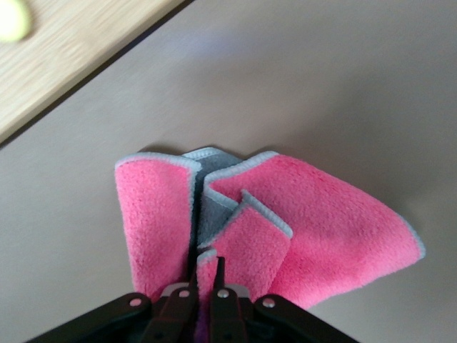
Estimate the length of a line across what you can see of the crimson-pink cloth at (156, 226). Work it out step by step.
Real size ≈ 3.8 cm
Edges: (123, 222), (190, 231)
Size in the image = √((190 - 123)² + (231 - 222)²) = 68 px
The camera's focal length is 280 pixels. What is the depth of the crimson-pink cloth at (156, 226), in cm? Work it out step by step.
Depth = focal length · real size / size in the image = 280 · 3.8 / 68 = 15.6 cm
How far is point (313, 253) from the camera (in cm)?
16.4
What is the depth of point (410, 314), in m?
0.230
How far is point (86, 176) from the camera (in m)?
0.181
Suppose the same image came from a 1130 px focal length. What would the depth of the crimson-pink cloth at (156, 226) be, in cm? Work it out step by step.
Depth = focal length · real size / size in the image = 1130 · 3.8 / 68 = 63.1 cm
